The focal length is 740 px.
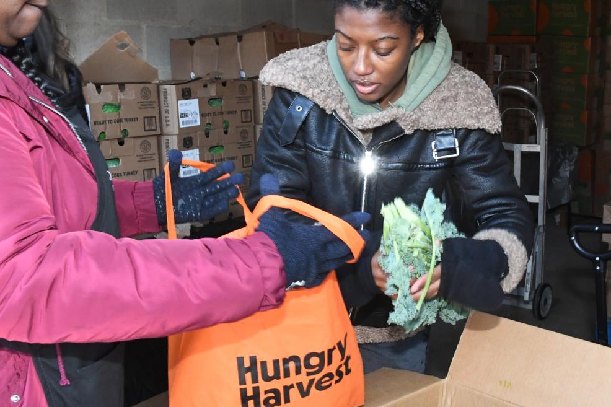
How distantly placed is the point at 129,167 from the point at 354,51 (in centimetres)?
245

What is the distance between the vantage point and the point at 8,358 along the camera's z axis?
101cm

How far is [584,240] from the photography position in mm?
5352

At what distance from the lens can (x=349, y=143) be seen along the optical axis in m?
1.60

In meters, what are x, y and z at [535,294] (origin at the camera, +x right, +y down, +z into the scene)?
(1.29, 0.51, 4.01)

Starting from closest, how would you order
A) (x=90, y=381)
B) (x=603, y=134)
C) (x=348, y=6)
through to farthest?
(x=90, y=381), (x=348, y=6), (x=603, y=134)

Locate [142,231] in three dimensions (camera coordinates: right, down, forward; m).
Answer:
(-0.33, 0.06, 1.53)

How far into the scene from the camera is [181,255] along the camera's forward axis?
96 centimetres

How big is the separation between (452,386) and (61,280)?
1.05m

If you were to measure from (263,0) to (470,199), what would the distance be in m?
3.60

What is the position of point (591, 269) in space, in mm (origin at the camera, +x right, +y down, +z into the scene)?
(2086, 479, 5210)

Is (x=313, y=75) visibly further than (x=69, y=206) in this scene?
Yes

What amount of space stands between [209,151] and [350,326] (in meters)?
2.87

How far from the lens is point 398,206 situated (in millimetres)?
1378

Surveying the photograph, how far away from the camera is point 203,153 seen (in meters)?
4.06

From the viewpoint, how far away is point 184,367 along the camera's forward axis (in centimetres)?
130

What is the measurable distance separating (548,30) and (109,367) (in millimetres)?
6229

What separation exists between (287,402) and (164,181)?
50 centimetres

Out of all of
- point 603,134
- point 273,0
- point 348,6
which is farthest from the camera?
point 603,134

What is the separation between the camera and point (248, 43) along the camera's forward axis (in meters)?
4.26

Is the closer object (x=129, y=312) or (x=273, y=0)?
(x=129, y=312)

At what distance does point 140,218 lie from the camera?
5.01ft
